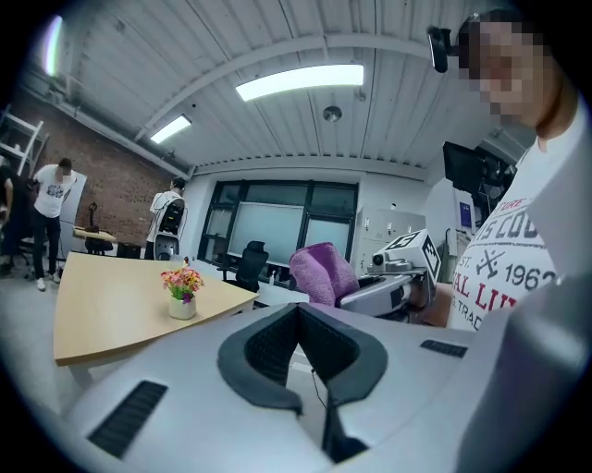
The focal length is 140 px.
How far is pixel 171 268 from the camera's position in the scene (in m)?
0.903

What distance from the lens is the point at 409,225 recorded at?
5.085ft

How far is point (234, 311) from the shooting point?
680 millimetres

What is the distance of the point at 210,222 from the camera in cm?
340.0

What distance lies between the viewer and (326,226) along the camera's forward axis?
267.4 centimetres

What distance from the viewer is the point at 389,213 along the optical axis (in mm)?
1638

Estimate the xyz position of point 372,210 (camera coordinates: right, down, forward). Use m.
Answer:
(1.006, -0.333, 1.704)

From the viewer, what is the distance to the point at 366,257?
163.5 centimetres

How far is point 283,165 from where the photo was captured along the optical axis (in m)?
2.628

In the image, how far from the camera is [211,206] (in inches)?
134.58
